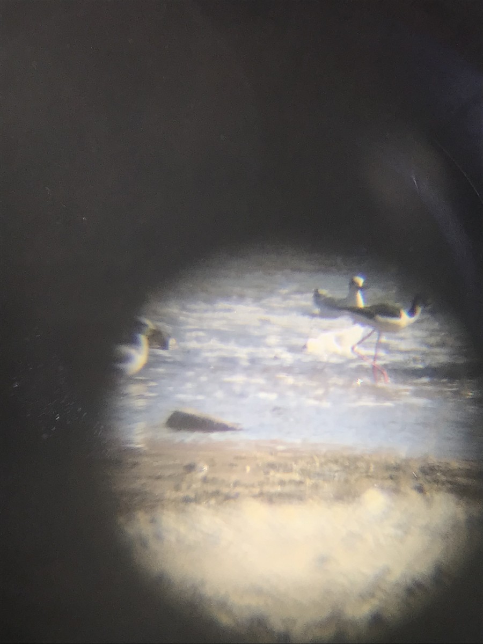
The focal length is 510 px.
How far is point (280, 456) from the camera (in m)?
1.684
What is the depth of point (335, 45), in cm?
165.1
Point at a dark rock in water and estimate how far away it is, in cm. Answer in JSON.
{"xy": [198, 422], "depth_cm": 167.9}
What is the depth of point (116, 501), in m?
1.667
